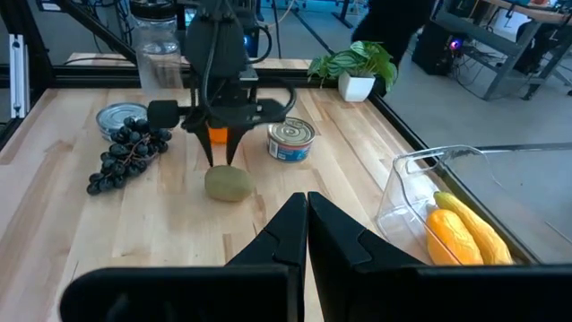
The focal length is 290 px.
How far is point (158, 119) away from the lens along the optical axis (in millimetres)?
367

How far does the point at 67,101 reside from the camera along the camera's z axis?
56.7 cm

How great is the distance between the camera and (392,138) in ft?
2.05

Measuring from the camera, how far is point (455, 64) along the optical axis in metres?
3.24

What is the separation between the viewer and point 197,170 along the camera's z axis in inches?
18.61

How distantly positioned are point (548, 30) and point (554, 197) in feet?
5.83

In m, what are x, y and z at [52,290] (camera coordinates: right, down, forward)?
(-0.248, 0.137, 0.307)

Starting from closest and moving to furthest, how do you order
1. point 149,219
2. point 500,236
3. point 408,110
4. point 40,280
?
point 40,280, point 149,219, point 500,236, point 408,110

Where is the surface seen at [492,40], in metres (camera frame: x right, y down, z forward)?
(2.054, -1.194, 2.862)

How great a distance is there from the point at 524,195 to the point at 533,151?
0.67 metres

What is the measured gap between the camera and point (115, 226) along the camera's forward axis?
375 millimetres

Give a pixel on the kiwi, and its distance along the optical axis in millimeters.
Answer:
(229, 184), 424 millimeters

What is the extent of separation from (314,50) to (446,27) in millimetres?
1415

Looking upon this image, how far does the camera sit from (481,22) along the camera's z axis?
3.10m

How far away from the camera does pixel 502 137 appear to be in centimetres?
241.8

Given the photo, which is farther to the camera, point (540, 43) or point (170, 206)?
point (540, 43)

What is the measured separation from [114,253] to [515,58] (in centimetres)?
353.7
